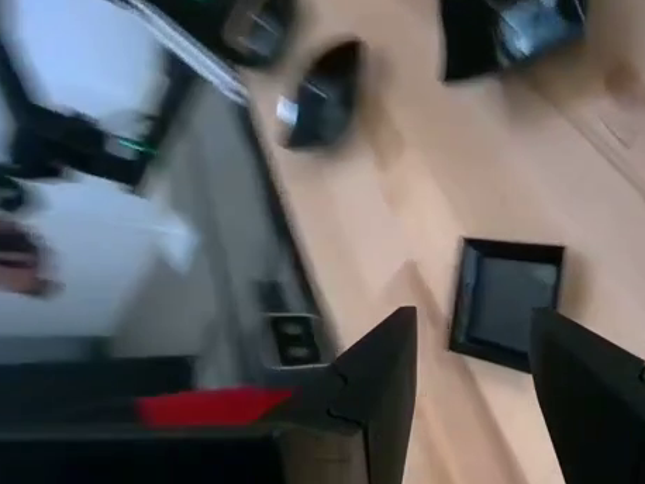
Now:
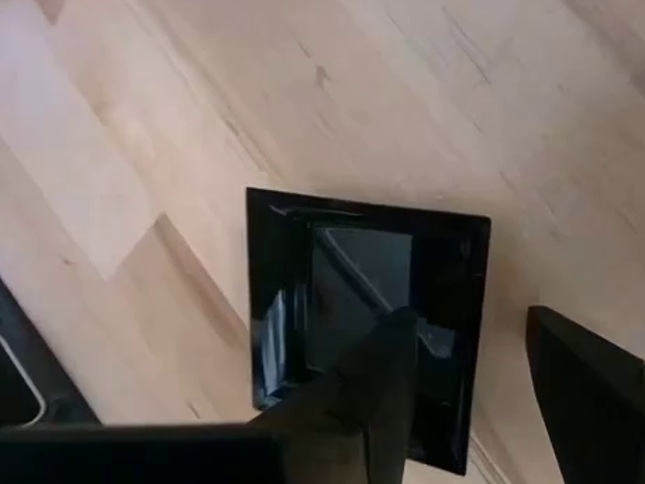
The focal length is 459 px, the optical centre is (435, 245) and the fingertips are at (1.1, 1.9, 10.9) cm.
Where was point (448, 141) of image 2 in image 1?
[555, 219]
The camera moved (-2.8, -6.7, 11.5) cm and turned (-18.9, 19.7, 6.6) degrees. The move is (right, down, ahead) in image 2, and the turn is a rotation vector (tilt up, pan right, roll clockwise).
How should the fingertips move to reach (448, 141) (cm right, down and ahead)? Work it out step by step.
In image 1: (555, 219)
Lens distortion: small
Without the rotation = (555, 219) rotated by (18.9, -19.7, -6.6) degrees = (383, 55)
Disparity in y = 55 - 141 = -86 px
Pixels from centre = 55 - 245 = -190 px
Depth = (focal length * move down - pixels from centre * move ahead) / disparity = (459 * (-6.7) - (-190) * 11.5) / (-86) = (-3075.3 - (-2185)) / (-86) = -890.3 / (-86) = 10.4 cm
Right of the camera = (x - centre x) * depth / focal length = (448 - 435) * 10.4 / 459 = 0.3 cm
Down from the camera = (y - centre y) * depth / focal length = (141 - 245) * 10.4 / 459 = -2.4 cm
Offset = (right, down, depth) - fingertips = (0.3, -2.4, 10.4) - (1.1, 1.9, 10.9) = (-0.8, -4.3, -0.5) cm
If I closed now, would that point be between the fingertips? no
